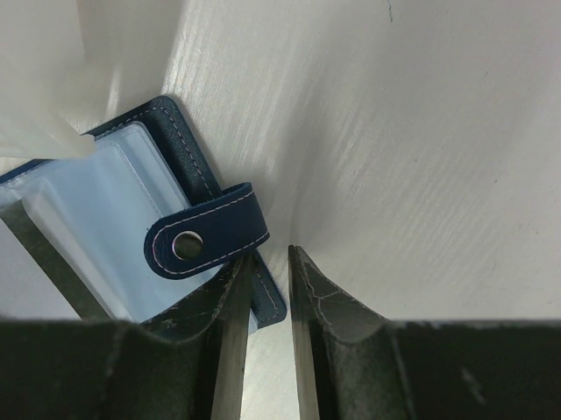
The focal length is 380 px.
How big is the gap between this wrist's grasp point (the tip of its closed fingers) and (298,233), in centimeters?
1.5

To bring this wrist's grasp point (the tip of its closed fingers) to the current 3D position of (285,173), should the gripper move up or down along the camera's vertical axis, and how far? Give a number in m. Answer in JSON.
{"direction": "up", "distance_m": 0.031}

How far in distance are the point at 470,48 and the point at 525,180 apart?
5.6 centimetres

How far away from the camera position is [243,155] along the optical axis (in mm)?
140

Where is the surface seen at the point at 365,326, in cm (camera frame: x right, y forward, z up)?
(1.6, 7.3, -2.2)

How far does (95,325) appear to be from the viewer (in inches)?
1.34

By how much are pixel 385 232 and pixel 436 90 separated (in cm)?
5.6

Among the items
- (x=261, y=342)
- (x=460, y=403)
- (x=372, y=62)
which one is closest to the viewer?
(x=460, y=403)

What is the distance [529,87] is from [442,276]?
7.9 centimetres

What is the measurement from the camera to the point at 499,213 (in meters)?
0.151

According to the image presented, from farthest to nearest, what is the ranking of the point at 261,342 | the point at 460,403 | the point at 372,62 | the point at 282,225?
the point at 261,342
the point at 282,225
the point at 372,62
the point at 460,403

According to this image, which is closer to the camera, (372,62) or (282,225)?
(372,62)

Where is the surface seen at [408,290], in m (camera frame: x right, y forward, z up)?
(0.055, 0.165, -0.035)

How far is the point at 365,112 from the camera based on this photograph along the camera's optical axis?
0.443 feet

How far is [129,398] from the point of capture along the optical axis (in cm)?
3.5

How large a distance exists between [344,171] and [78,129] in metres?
0.099

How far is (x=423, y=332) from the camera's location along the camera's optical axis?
3.4cm

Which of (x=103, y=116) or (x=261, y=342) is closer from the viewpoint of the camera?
(x=103, y=116)

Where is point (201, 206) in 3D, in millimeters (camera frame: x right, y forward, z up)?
(-26, 123, 1)

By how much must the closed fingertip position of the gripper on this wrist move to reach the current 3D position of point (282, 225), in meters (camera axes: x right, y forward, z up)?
(0.006, 0.002, 0.011)

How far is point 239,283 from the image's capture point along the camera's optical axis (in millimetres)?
109

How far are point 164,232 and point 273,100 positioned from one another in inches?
2.31

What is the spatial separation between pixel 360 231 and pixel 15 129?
11.9 centimetres

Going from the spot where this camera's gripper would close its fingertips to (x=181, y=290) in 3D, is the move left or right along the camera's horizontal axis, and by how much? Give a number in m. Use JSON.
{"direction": "left", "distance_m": 0.037}

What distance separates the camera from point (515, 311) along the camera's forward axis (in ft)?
0.557

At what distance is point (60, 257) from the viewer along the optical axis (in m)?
0.151

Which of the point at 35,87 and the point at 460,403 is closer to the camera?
the point at 460,403
